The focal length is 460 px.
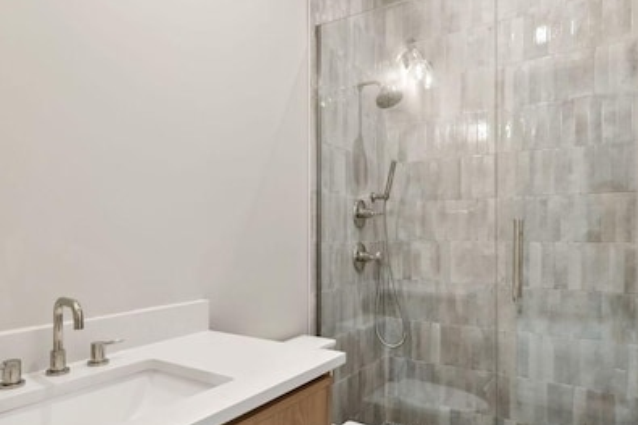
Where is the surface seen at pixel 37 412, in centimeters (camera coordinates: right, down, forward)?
(-59, 42, 93)

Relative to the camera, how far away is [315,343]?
6.31ft

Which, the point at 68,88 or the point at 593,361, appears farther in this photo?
the point at 593,361

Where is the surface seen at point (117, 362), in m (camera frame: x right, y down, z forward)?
(-0.51, 0.38, 1.13)

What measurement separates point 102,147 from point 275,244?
0.86 m

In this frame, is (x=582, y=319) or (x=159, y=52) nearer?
(x=159, y=52)

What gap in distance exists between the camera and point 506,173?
7.87 feet

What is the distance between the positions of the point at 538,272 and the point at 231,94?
1718mm

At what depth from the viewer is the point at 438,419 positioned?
7.93 feet

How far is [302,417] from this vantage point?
109cm

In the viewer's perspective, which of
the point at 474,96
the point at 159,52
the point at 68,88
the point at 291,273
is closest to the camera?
the point at 68,88

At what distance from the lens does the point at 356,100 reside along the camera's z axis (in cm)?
248

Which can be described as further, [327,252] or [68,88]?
[327,252]

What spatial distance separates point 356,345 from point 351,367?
12 centimetres

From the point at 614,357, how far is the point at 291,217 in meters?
1.65

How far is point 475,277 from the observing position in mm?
2432

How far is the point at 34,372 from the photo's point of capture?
1046 millimetres

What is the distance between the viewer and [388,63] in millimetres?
2529

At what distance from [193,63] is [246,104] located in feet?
0.96

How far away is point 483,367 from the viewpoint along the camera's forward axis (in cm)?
239

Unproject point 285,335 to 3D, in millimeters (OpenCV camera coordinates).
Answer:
(-152, 538, 1994)

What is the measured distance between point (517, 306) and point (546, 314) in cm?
14

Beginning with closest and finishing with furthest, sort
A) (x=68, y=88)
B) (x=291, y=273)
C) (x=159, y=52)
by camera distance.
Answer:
1. (x=68, y=88)
2. (x=159, y=52)
3. (x=291, y=273)
